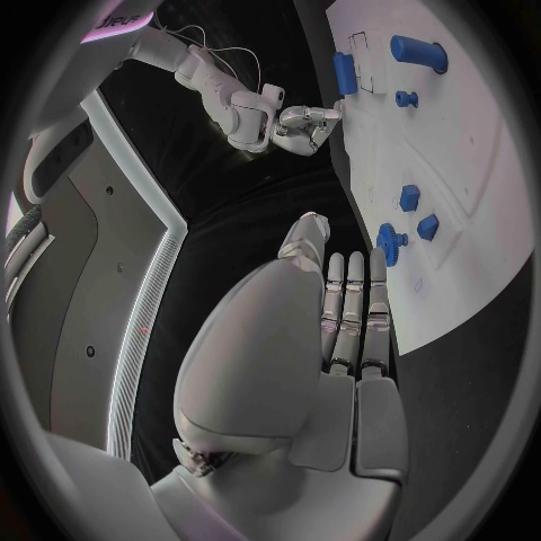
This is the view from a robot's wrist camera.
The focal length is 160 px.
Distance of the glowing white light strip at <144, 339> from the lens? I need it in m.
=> ~1.097 m
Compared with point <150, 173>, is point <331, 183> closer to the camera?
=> yes
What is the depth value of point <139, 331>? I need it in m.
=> ~1.062 m
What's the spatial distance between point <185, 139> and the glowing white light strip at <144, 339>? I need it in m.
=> ~1.449 m
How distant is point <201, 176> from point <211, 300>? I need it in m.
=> ~0.893 m
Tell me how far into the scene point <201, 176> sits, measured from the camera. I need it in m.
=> ~1.193 m
